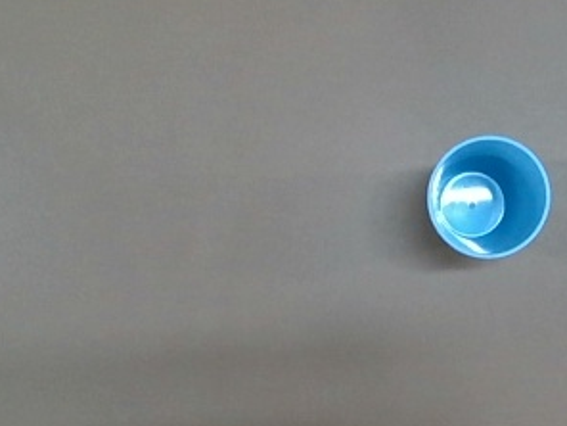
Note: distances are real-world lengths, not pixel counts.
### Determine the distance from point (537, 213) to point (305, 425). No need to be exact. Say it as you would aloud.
Two hundred fifty-nine millimetres.

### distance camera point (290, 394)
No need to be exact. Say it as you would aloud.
Six hundred eleven millimetres.

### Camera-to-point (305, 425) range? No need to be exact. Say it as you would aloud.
Six hundred nine millimetres.

